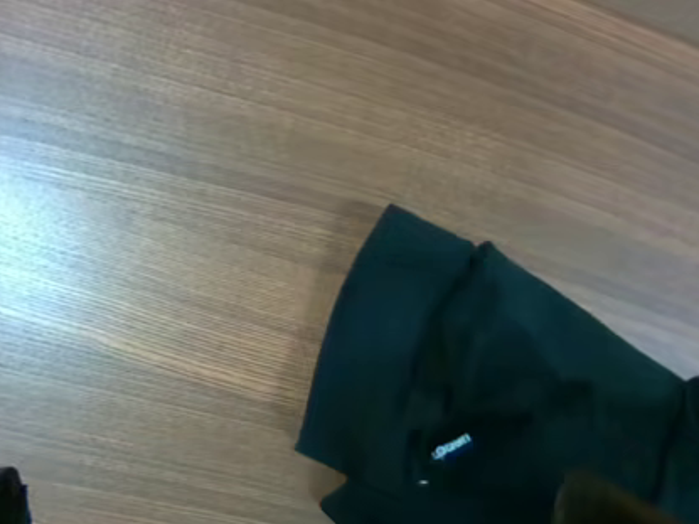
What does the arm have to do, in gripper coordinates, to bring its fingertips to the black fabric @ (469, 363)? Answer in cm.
Right by 12.0 centimeters, down by 13.3 centimeters and forward by 25.2 centimeters.
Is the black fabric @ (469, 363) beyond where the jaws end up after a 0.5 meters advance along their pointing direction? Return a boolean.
False
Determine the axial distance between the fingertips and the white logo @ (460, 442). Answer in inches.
9.0 inches.
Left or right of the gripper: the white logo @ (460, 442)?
Right.
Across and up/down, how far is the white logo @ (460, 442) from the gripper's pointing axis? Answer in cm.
Right by 11.5 centimeters and down by 18.3 centimeters.
